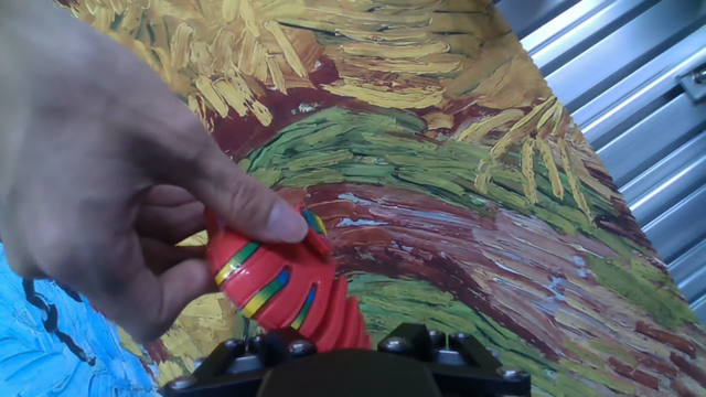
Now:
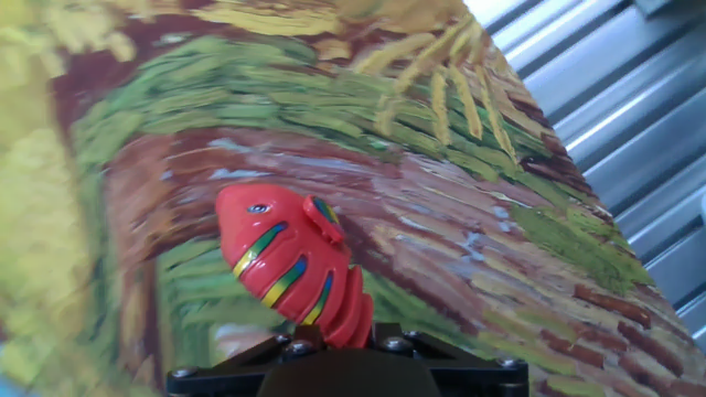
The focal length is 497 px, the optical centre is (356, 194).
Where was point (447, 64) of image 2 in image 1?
[534, 136]
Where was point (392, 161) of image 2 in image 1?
[488, 215]
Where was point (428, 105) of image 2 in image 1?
[519, 169]
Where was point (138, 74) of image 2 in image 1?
[275, 137]
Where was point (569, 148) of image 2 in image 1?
[631, 209]
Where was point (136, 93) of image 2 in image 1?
[274, 153]
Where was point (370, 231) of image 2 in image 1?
[470, 273]
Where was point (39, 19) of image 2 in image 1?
[189, 86]
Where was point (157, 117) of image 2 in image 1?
[292, 173]
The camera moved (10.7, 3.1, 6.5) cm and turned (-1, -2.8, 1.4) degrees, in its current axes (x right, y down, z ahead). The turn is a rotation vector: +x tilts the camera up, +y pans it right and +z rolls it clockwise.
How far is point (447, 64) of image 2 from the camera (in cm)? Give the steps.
Match in image 1: (534, 136)
Lens distortion: small
With the camera's turn undone = (534, 136) rotated by (1, 2.8, -1.4) degrees = (561, 121)
Shift in x = 561 - 447 = 114 px
Pixels from centre = 561 - 356 = 205 px
Depth = (focal length * move right - pixels from centre * move ahead) / shift = (497 * 10.7 - 205 * 6.5) / 114 = (5317.9 - 1332.5) / 114 = 3985.4 / 114 = 35.0 cm
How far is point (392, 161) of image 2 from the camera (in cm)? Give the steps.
Match in image 1: (488, 215)
Lens distortion: small
With the camera's turn undone = (488, 215) rotated by (1, 2.8, -1.4) degrees = (515, 203)
Shift in x = 515 - 392 = 123 px
Pixels from centre = 515 - 356 = 159 px
Depth = (focal length * move right - pixels from centre * move ahead) / shift = (497 * 10.7 - 159 * 6.5) / 123 = (5317.9 - 1033.5) / 123 = 4284.4 / 123 = 34.8 cm
